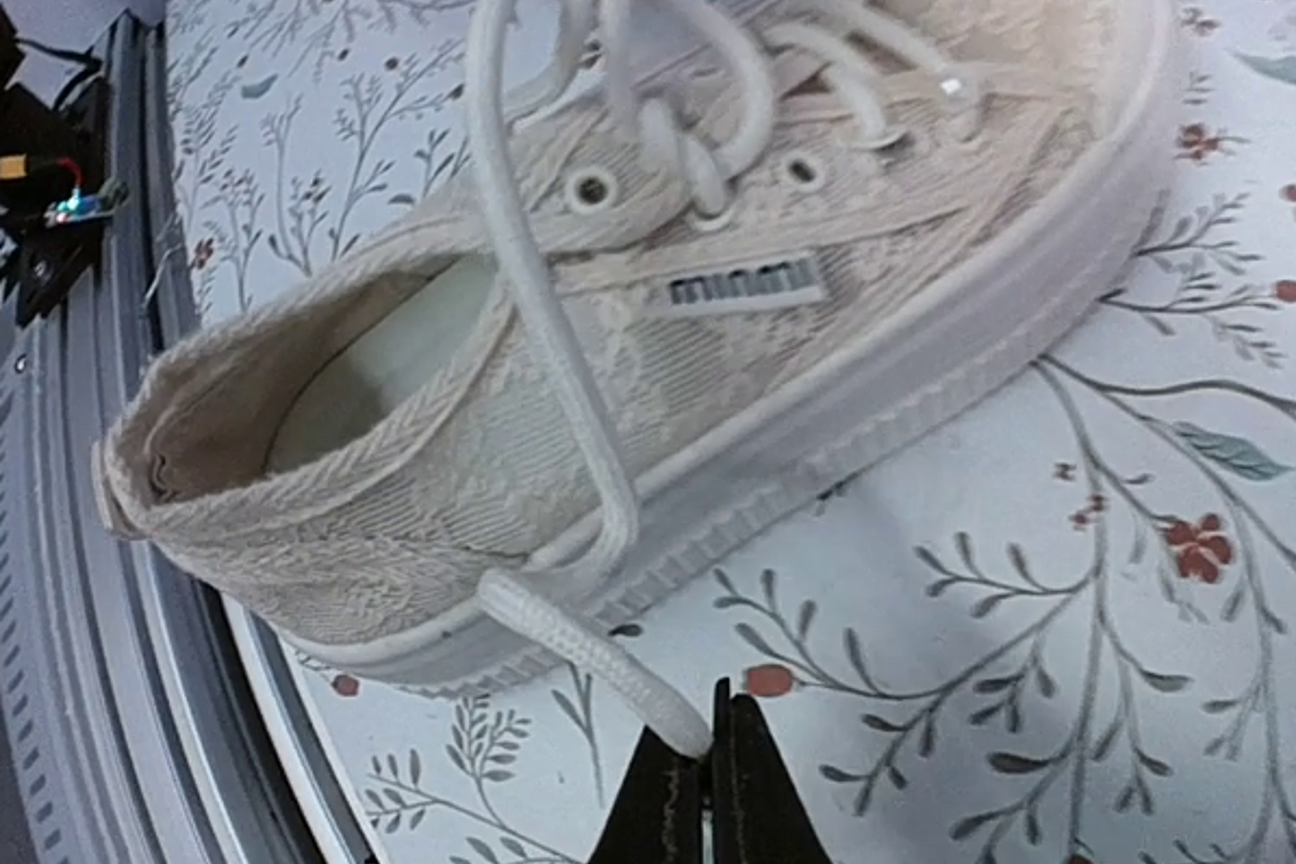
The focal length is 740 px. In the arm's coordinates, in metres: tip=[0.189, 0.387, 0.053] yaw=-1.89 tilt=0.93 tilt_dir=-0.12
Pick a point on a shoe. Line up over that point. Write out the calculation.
Shoe: pixel (706, 283)
Going straight down, the gripper lands at: (767, 712)
Gap right in the picture ≈ 0.004 m
Gap up in the picture ≈ 0.061 m
Picture right, in the arm's axes = (cos(yaw), sin(yaw)) = (cos(-1.89), sin(-1.89)) = (-0.314, -0.949)
Picture up, in the arm's axes = (-sin(yaw), cos(yaw)) = (0.949, -0.314)
Move = gap right · picture right + gap up · picture up = 0.004 · (-0.314, -0.949) + 0.061 · (0.949, -0.314) = (0.057, -0.023) m
New position = tip + move = (0.189, 0.387) + (0.057, -0.023) = (0.246, 0.364) m
Distance to move = √(0.057² + (-0.023)²) = 0.061 m
Lined up to begin with (within 0.02 m)? 0.061 ≥ 0.02, so no
